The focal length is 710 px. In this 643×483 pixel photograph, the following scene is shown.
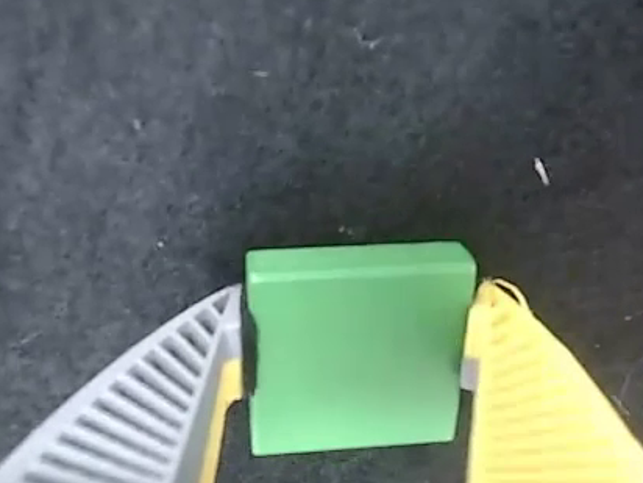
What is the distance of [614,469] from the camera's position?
0.284ft

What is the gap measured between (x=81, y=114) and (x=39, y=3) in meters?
0.016

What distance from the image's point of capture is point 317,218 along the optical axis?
10.8 cm

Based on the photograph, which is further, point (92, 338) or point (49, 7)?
point (92, 338)

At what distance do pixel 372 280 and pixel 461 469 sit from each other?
4.9cm

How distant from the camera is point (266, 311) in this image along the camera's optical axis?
4.04 inches

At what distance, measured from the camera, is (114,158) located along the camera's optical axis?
102 millimetres

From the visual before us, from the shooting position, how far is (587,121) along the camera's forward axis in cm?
10.3

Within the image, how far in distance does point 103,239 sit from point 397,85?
1.96 inches

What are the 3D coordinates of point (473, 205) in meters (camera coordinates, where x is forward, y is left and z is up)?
(0.108, -0.023, 0.005)

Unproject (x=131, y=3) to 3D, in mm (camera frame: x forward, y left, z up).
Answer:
(93, 25, 32)

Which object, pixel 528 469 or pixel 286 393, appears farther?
pixel 286 393

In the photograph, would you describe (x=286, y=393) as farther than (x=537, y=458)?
Yes

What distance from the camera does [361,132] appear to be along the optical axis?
102mm

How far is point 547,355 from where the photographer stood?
4.06 inches

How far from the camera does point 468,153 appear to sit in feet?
0.343

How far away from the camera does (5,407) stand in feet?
0.398

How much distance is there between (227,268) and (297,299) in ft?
0.050

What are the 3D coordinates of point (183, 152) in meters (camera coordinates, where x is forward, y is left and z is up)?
(0.102, 0.020, 0.013)

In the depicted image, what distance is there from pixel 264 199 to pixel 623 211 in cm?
5.5

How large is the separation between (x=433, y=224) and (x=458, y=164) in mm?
10
